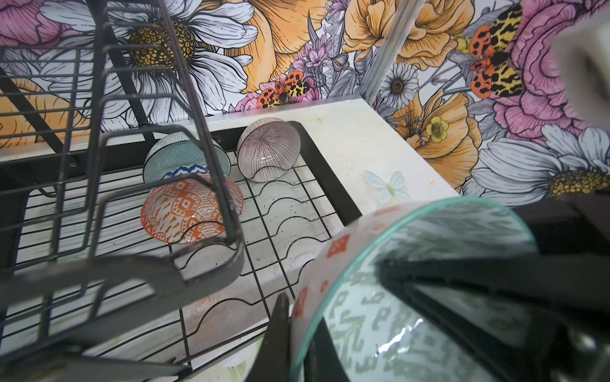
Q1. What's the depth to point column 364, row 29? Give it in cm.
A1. About 54.4 cm.

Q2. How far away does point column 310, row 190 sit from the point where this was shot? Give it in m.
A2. About 0.391 m.

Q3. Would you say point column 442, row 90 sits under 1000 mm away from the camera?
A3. Yes.

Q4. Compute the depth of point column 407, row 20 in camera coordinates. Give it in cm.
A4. About 55.6 cm.

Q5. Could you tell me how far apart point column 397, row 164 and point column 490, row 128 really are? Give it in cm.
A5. About 21.0 cm.

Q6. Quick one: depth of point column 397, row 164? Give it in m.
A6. About 0.516 m.

